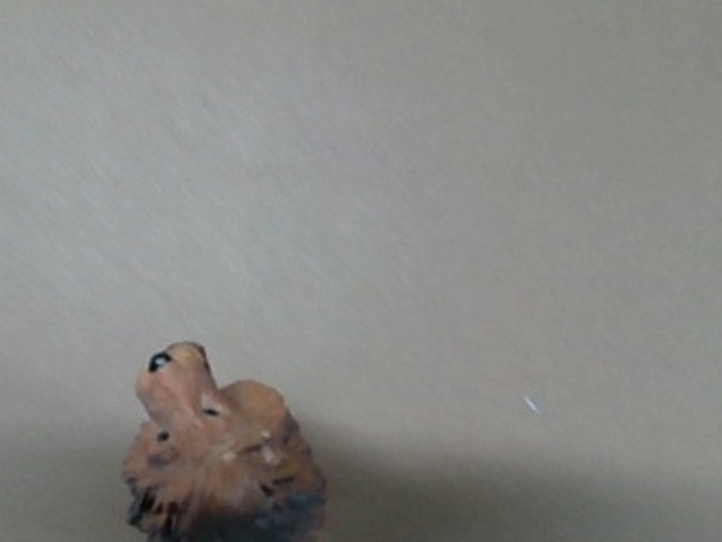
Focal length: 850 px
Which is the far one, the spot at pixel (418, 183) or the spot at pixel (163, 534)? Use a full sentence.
Of the two, the spot at pixel (418, 183) and the spot at pixel (163, 534), the farther is the spot at pixel (418, 183).
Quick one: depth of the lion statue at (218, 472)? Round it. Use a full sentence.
From where the picture was taken, the lion statue at (218, 472) is about 13 centimeters away.
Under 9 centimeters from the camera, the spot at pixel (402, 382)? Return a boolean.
False
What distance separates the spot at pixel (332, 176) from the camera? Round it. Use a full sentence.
The distance between the lens and the spot at pixel (332, 176) is 21 centimeters.
